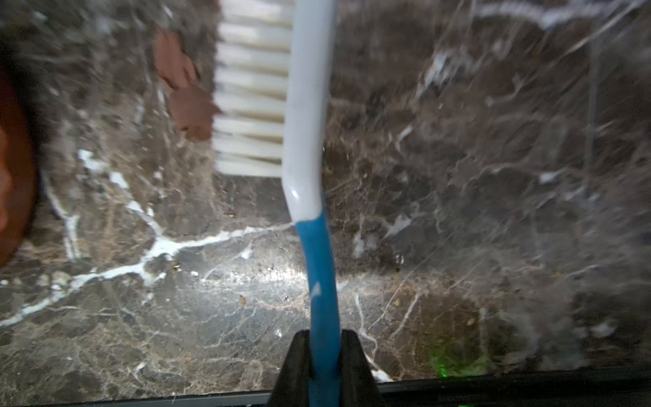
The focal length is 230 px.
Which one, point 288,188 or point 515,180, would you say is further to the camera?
point 515,180

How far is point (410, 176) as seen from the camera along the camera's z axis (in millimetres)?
145

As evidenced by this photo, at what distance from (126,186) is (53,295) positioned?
0.100 m

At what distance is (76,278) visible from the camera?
164 millimetres

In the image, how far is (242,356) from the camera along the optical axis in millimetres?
169

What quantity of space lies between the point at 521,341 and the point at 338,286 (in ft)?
0.437

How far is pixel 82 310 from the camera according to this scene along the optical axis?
0.549 feet

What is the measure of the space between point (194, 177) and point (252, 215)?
0.044 metres

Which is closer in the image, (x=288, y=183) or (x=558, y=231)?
(x=288, y=183)

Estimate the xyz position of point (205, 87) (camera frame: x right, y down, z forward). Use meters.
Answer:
(-0.072, -0.070, 0.141)

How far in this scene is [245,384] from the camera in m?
0.172

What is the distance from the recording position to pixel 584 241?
0.483 ft

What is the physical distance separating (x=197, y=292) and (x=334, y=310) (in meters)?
0.128

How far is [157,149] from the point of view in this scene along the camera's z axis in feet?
0.487

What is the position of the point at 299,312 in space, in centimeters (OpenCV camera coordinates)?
(-1.6, 6.8, 16.2)

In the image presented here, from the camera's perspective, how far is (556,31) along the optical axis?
0.427 feet

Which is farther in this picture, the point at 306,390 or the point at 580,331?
the point at 580,331

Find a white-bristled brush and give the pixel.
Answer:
(306,105)
